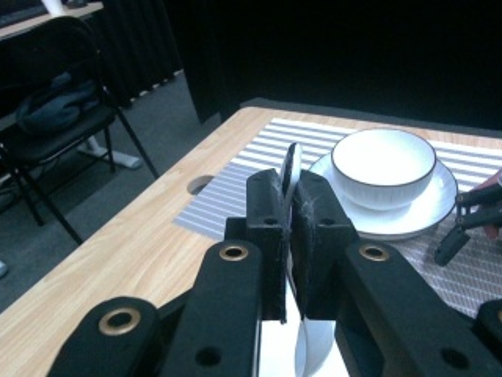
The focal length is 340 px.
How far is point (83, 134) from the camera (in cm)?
122.1
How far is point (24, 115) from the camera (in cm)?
112.0
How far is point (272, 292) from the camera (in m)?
0.083
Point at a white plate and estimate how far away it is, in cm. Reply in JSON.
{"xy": [397, 223], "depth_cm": 39.5}
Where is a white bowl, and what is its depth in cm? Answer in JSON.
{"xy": [383, 157], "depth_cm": 43.3}
